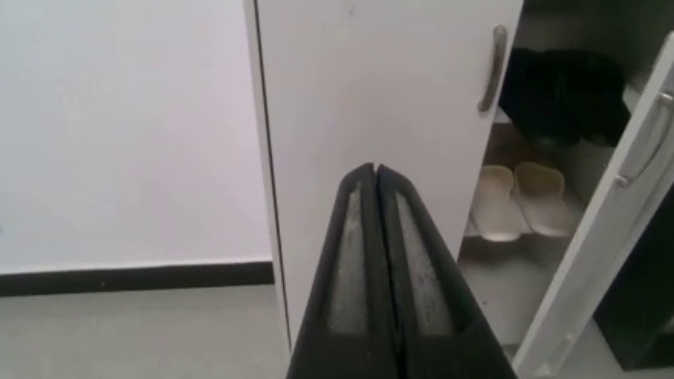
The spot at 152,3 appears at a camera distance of 67.9 cm.
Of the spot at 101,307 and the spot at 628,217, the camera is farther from the spot at 101,307.
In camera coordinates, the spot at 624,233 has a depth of 65.5 cm.
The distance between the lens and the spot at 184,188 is 89.0 cm.
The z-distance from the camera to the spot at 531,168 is 79.8 cm.
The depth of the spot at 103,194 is 88.5 cm.
